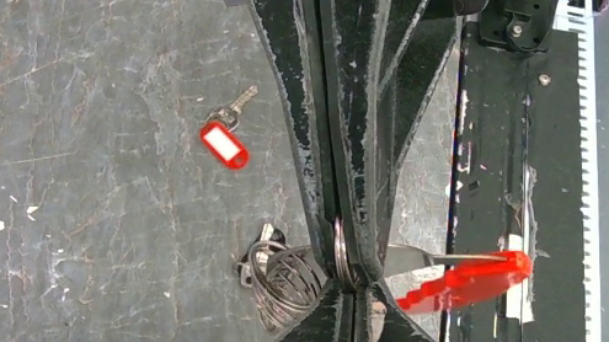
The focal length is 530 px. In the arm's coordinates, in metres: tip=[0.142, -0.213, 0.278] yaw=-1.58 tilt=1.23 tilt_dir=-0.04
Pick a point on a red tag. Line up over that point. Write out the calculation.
Red tag: at (220, 142)
Where the gripper would land: (354, 272)
Gap right in the image ~ -0.095 m
Gap up in the image ~ 0.169 m
Image right, in the arm's axes = (cos(yaw), sin(yaw)) = (cos(-1.58), sin(-1.58)) = (-0.009, -1.000)
Image up, in the arm's axes = (-sin(yaw), cos(yaw)) = (1.000, -0.009)
Move = gap right * image right + gap up * image up = -0.095 * (-0.009, -1.000) + 0.169 * (1.000, -0.009) = (0.170, 0.093) m
Goal = tip + move = (0.142, -0.213) + (0.170, 0.093) = (0.312, -0.120) m
Length of the move = sqrt(0.170**2 + 0.093**2) = 0.194 m
Already lined up (within 0.02 m)? 0.194 >= 0.02, so no
